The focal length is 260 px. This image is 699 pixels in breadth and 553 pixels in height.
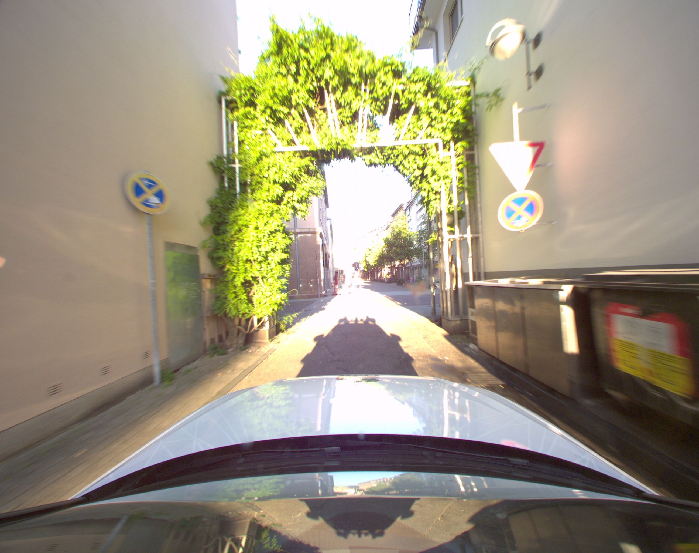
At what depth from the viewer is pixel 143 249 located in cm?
389

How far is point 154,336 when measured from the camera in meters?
3.89

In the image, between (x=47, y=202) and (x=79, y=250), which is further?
(x=79, y=250)

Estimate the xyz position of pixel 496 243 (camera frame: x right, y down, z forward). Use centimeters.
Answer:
(309, -67, 570)

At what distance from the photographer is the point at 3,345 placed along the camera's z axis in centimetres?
229

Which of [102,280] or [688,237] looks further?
[102,280]

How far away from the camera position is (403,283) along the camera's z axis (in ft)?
135

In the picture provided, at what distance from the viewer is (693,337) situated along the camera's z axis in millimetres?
1789

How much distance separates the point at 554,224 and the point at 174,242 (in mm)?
6248

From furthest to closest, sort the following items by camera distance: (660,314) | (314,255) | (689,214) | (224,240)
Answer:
(314,255) > (224,240) > (689,214) > (660,314)

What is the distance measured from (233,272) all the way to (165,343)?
1945 millimetres

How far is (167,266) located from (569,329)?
569 cm

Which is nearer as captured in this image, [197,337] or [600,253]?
[600,253]

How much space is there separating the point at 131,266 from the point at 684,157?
6381 mm

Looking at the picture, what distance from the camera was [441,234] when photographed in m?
6.56

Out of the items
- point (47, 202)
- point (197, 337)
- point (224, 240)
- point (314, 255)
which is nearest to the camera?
point (47, 202)

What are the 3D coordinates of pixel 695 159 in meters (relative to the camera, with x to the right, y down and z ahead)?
(3.07, -1.02, 2.36)

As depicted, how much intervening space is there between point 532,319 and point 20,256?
5.52 meters

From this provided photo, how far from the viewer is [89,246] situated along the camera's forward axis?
3.08 m

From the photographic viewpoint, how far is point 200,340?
513 centimetres

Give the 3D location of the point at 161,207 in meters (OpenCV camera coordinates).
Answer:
(-2.96, -1.02, 4.02)

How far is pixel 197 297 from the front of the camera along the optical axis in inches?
211

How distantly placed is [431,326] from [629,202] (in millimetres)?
4736
